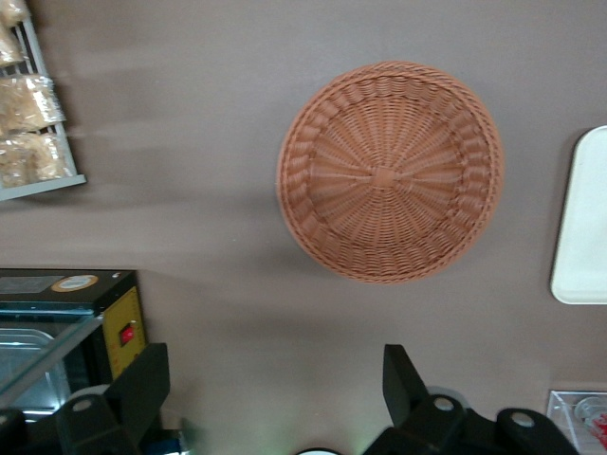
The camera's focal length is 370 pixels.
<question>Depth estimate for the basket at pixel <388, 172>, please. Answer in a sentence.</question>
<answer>The z-distance from the camera to the basket at pixel <388, 172> is 0.527 m.</answer>
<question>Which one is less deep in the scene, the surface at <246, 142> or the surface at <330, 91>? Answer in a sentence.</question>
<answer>Comparing how far the surface at <246, 142> and the surface at <330, 91> are from the camera, the nearer is the surface at <330, 91>.</answer>
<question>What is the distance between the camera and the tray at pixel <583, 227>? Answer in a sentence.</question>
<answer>The distance between the lens and the tray at pixel <583, 227> is 0.541 m.</answer>
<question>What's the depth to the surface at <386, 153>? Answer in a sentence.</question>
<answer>The distance between the lens and the surface at <386, 153> is 0.519 m.</answer>
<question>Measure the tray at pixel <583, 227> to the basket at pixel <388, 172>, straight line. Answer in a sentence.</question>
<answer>The tray at pixel <583, 227> and the basket at pixel <388, 172> are 0.304 m apart.</answer>
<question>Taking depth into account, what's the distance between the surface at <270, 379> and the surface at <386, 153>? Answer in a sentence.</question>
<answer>Measured in 3D, the distance from the surface at <270, 379> to the surface at <386, 153> is 0.438 m.</answer>
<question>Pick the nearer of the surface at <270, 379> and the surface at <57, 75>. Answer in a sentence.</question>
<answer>The nearer to the camera, of the surface at <270, 379> and the surface at <57, 75>, is the surface at <57, 75>.</answer>
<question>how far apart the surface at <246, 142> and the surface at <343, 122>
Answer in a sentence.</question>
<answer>The Euclidean distance from the surface at <246, 142> to the surface at <343, 122> measures 0.145 m.</answer>
